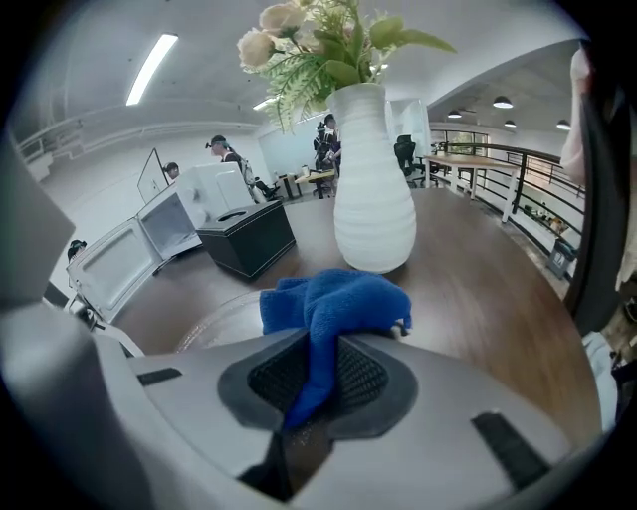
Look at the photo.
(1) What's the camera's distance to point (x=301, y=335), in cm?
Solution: 9.0 centimetres from the camera.
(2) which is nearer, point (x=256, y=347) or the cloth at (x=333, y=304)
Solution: Pretty sure it's point (x=256, y=347).
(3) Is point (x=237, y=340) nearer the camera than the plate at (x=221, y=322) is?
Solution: Yes
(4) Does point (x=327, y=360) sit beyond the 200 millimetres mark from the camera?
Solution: No
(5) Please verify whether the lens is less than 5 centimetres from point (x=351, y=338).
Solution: No
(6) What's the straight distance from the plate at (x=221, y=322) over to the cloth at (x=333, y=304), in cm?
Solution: Looks like 17.2 centimetres.
